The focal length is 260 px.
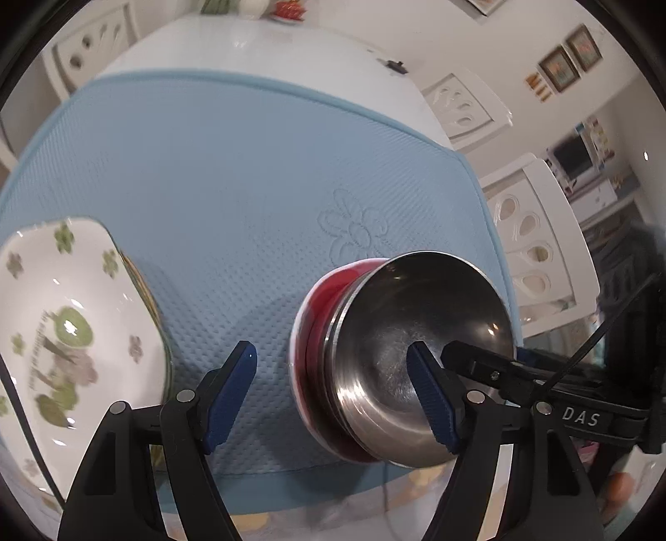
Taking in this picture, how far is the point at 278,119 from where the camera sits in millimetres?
268

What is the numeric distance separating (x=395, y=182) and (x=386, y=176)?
15 millimetres

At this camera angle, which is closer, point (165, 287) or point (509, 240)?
point (165, 287)

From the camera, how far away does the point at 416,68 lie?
701mm

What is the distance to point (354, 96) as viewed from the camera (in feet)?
1.275

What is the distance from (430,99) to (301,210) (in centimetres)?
77.7

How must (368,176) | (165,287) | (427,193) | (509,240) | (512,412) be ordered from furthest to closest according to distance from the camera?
(509,240)
(427,193)
(368,176)
(165,287)
(512,412)

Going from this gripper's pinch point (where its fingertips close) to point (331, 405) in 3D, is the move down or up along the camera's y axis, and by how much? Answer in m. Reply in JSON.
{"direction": "down", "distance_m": 0.024}

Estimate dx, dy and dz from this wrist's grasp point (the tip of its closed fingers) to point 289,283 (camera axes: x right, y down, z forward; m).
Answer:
(-0.033, -0.030, 0.076)

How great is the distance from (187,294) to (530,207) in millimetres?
594

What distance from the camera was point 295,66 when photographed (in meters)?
0.363

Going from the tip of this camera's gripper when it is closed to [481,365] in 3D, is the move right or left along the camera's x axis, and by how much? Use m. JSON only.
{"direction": "right", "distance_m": 0.085}

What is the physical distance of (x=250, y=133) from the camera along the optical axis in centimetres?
24.3

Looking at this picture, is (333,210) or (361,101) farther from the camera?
(361,101)

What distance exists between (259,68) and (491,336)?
1.607 ft

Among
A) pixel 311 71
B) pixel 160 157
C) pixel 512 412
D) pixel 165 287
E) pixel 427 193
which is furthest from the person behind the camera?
pixel 311 71

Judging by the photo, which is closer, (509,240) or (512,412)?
(512,412)

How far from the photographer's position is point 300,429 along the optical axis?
6.61 inches

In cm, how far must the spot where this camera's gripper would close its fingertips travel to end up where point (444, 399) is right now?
6.9

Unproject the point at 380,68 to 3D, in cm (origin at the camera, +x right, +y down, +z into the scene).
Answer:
(14.5, -60.4, 54.6)

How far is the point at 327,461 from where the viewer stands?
16.5 cm

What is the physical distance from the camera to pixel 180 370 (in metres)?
0.149

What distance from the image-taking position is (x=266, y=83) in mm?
285

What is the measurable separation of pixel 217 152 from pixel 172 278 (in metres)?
0.136

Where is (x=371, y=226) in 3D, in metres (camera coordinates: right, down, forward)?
(0.044, -0.054, 0.266)

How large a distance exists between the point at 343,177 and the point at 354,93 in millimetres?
268

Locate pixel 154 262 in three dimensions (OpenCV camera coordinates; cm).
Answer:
(-13.6, -1.2, 16.4)
